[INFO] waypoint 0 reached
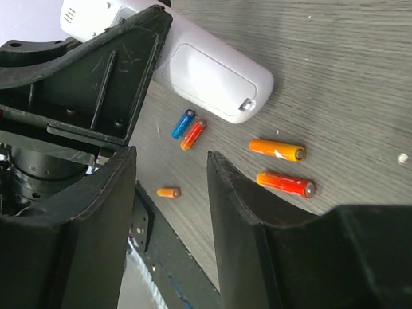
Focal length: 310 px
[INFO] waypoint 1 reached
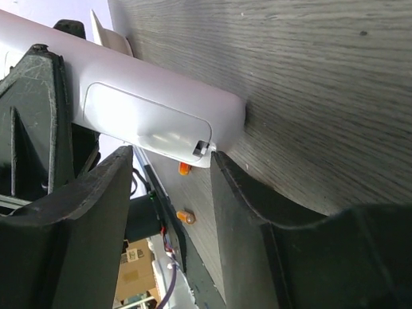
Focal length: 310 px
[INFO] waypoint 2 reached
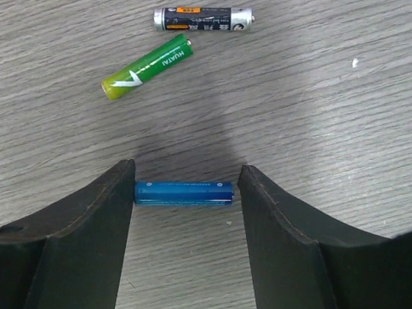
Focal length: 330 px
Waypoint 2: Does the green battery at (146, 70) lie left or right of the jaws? left
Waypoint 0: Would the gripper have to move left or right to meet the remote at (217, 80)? right
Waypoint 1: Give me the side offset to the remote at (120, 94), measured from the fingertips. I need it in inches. left 0.9 inches
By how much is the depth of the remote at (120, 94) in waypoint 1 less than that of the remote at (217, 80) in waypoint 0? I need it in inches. 2.2 inches
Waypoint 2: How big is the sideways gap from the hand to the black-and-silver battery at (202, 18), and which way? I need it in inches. right 0.3 inches
